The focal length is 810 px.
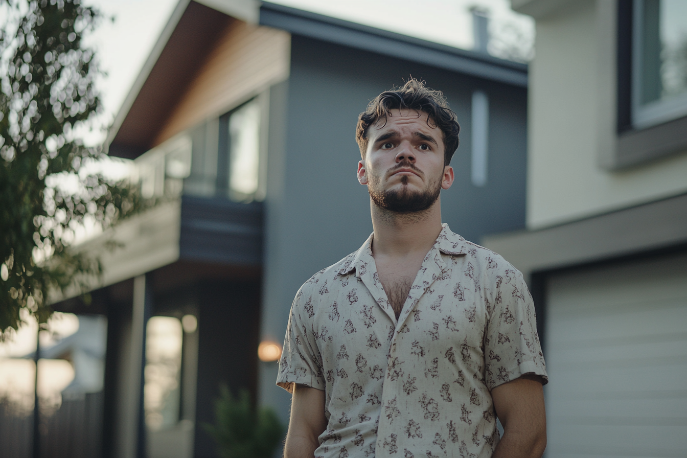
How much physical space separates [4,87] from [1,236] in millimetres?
1159

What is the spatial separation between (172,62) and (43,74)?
874cm

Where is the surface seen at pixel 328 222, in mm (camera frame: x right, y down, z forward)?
(-219, -93, 11734)

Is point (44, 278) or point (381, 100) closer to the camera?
point (381, 100)

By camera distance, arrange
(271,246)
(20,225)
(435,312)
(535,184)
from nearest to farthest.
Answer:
1. (435,312)
2. (20,225)
3. (535,184)
4. (271,246)

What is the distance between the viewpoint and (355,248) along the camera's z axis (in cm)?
1179

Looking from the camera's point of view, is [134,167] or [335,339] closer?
[335,339]

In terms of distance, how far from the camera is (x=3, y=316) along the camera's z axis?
221 inches

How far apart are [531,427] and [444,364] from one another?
1.07ft

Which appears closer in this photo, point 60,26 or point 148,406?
point 60,26

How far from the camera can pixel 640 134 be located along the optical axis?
6.32 meters

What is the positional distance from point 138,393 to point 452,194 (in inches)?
218

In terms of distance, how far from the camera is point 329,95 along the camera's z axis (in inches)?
472

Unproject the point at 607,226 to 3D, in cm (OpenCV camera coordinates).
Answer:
(210, -2, 645)

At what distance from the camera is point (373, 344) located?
2645mm

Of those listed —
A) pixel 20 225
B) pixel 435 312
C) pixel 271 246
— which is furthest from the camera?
pixel 271 246

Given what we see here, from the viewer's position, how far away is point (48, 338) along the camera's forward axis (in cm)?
877

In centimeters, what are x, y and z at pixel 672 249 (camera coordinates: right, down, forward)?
(243, 15, 598)

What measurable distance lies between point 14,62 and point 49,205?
1.09m

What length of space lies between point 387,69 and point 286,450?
33.1 ft

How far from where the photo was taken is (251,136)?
12.8 m

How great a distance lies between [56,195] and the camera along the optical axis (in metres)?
6.23

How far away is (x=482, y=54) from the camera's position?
41.5ft
